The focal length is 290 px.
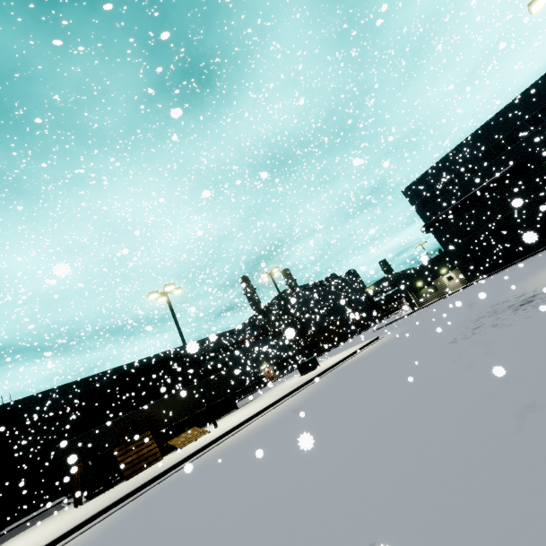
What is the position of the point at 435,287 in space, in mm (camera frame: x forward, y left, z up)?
(38690, -22003, -2005)

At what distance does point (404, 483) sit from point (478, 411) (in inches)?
65.3

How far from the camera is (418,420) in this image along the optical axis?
4750mm

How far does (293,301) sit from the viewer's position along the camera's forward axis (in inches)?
165

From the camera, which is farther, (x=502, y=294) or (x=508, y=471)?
(x=502, y=294)

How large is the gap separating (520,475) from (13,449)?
138 feet

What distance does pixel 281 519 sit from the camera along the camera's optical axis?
3.88m

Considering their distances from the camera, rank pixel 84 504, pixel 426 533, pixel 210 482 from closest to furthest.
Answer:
1. pixel 426 533
2. pixel 210 482
3. pixel 84 504

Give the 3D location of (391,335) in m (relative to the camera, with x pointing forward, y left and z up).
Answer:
(22.78, -9.44, -5.04)

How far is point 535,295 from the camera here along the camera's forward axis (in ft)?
32.6

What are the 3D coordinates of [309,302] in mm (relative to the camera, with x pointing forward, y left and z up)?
(67284, -8658, -7055)

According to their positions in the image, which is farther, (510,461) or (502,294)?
(502,294)

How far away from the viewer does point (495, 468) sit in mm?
2793

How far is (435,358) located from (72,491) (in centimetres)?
3277

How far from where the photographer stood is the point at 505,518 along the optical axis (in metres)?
2.21

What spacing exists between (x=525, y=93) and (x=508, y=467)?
138ft

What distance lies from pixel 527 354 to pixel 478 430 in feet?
8.70

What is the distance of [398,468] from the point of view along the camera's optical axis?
365 cm

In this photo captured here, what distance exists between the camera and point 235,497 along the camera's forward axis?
5.60 meters

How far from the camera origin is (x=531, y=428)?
10.2 feet

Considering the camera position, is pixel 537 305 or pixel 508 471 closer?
pixel 508 471

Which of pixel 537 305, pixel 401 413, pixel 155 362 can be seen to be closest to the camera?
pixel 401 413

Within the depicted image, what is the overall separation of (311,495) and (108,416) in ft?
93.6
